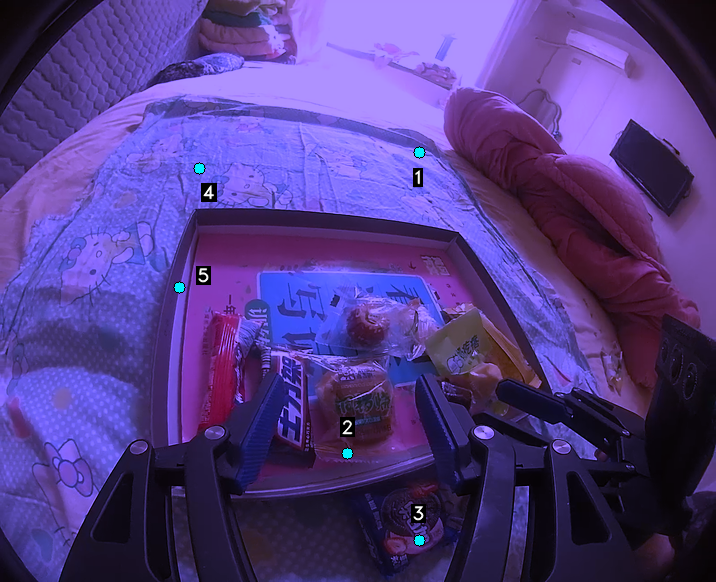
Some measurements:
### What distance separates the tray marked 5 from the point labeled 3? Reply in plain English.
The 3D distance between the tray marked 5 and the point labeled 3 comes to 23.1 centimetres.

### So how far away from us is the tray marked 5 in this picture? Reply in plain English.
The range from the camera to the tray marked 5 is 17.3 centimetres.

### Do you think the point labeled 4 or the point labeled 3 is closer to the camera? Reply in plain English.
Comparing the point labeled 4 and the point labeled 3, the smaller distance from the camera belongs to the point labeled 3.

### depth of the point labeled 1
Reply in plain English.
From the viewpoint of this photo, the point labeled 1 is 56.2 centimetres away.

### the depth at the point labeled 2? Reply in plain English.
The distance between the lens and the point labeled 2 is 13.7 centimetres.

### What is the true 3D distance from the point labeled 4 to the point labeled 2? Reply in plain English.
The vector from the point labeled 4 to the point labeled 2 has a length of 36.0 centimetres.

